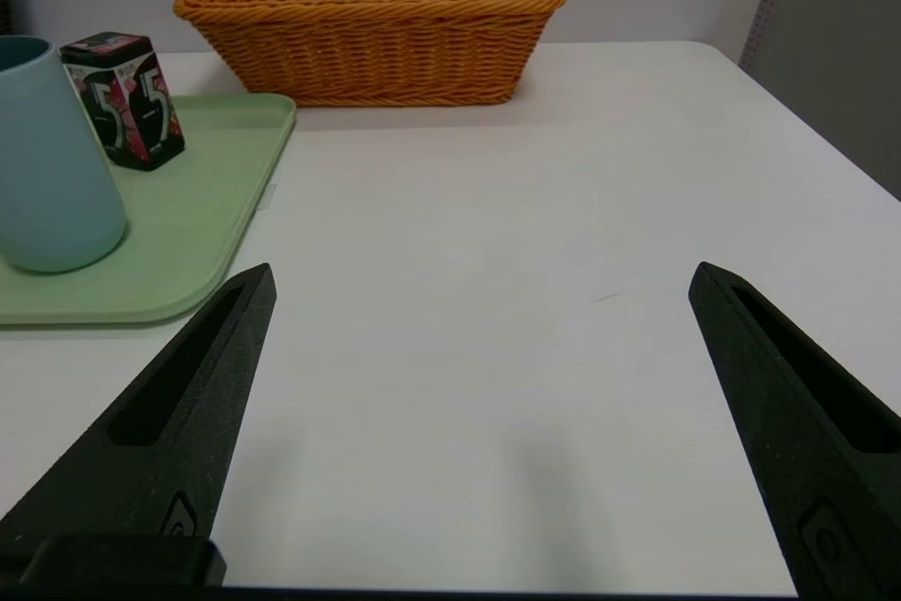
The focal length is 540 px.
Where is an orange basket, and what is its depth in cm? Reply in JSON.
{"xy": [370, 50], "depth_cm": 41.3}
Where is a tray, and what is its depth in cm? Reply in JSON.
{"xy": [180, 242], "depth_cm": 31.5}
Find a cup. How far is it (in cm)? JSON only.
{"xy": [12, 158], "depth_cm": 24.6}
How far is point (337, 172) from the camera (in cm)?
37.8
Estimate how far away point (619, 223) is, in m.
0.32
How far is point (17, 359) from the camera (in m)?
0.25
